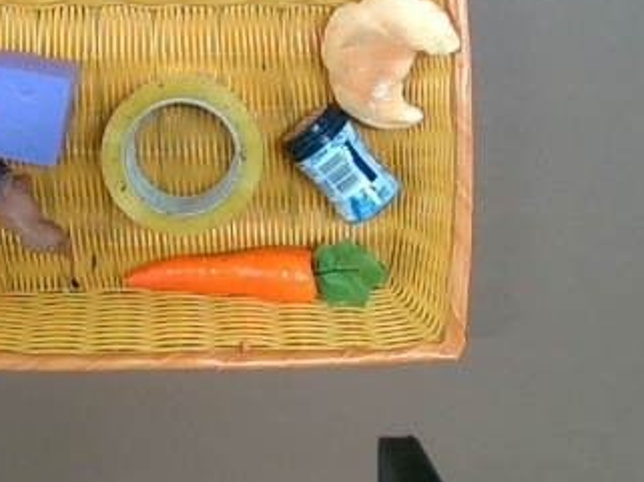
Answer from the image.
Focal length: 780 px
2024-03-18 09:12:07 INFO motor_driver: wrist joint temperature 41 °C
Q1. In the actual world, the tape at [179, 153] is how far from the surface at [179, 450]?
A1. 243 millimeters

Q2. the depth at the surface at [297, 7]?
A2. 546 millimeters

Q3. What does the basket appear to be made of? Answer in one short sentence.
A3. It appears to be made of woven wicker.

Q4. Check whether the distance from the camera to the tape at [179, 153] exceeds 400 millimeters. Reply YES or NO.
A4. YES

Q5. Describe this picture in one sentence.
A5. A yellow wicker basket on a grey surface holds several items, including a roll of tape, a carrot, a small blue container with a dark lid, a croissant-shaped item and a bluish-purple block.

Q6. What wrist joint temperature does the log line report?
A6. 41 °C

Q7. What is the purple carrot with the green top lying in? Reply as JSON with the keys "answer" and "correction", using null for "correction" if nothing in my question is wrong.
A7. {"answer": "a wicker basket", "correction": "The carrot is orange, not purple."}

